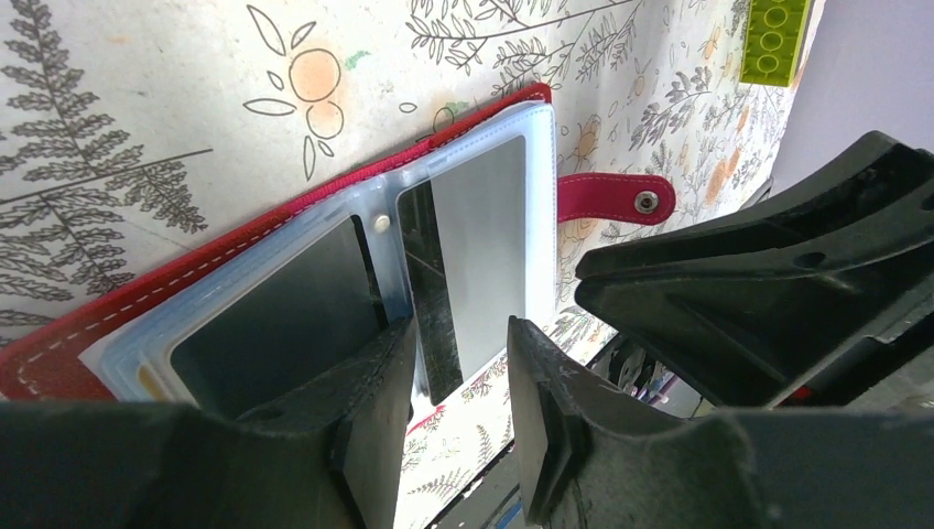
With respect to the fingers, the red cover at column 43, row 371 is located on the left.
